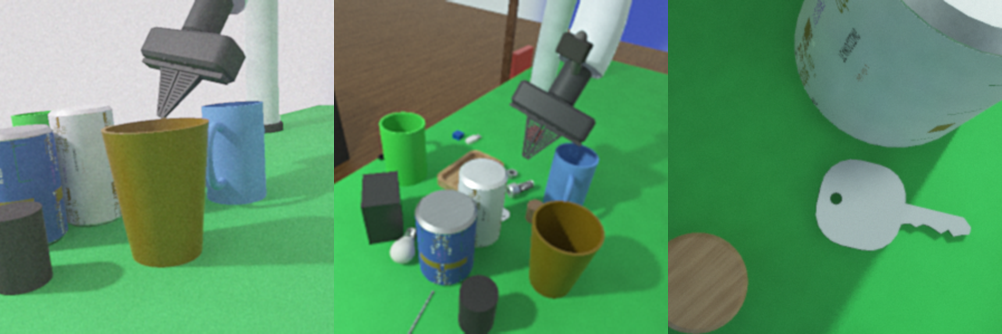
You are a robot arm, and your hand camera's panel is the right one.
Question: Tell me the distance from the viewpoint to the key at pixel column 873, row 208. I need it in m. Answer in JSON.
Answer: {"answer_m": 0.271}

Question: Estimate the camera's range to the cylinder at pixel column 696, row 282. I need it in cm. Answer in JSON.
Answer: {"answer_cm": 23.2}

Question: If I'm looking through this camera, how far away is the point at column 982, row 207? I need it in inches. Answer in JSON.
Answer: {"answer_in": 11.0}

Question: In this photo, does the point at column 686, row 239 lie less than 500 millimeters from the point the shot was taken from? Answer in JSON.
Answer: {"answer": true}

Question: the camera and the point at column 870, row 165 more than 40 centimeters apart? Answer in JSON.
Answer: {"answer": false}

